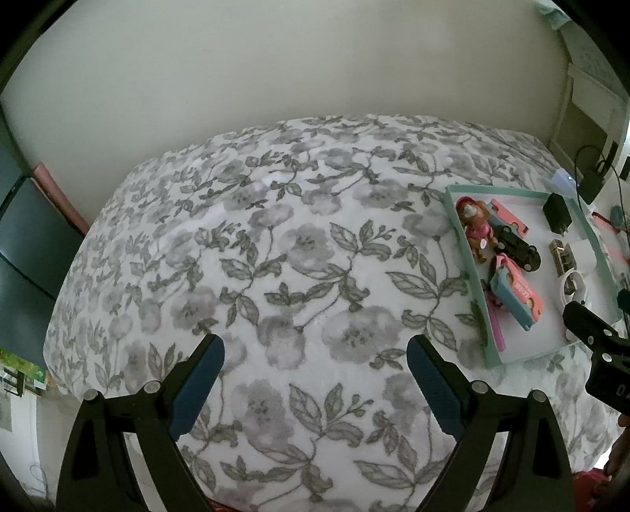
For this image, is the tray at (471, 271) less than 12 in away from the camera? (Y/N)
Y
Which one is more in the foreground, the spot at pixel (249, 184) or the spot at pixel (248, 339)?
the spot at pixel (248, 339)
Say the depth of the spot at pixel (317, 269).
around 10.8 in
